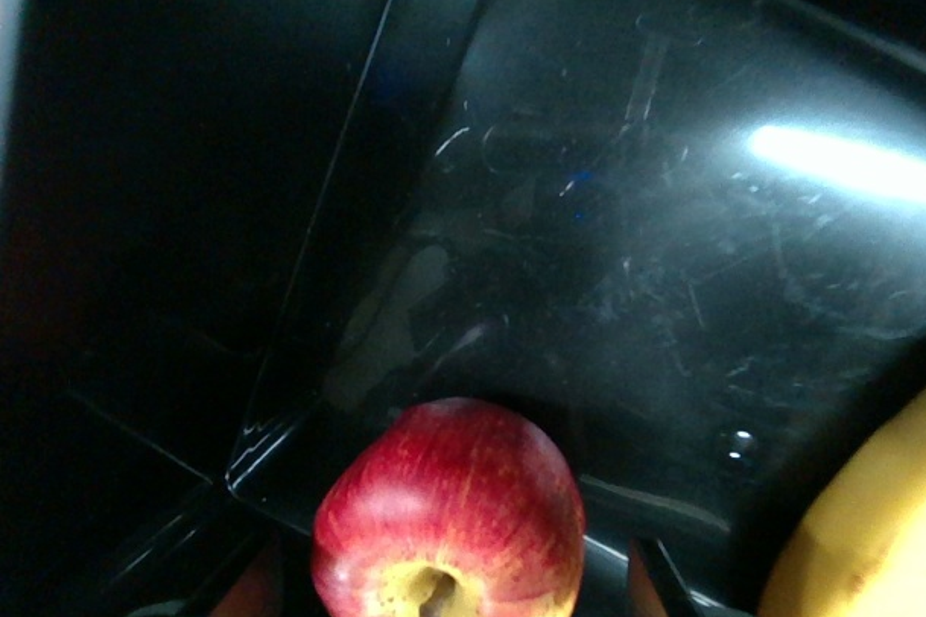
If the gripper were to line up with the banana near (875, 552), would it shift left or right?
Answer: right
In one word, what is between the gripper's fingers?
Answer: Apple
How much up or down, in gripper terms, separates the jaws' aim from the banana near (875, 552)?
Answer: 0.5 inches up
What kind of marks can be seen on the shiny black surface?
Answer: Pale scratches and scuffs
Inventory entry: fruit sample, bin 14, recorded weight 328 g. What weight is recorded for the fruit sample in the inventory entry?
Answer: The recorded weight is 328 g.
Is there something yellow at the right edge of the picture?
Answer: Yes, part of a smooth yellow object shows at the lower right edge.
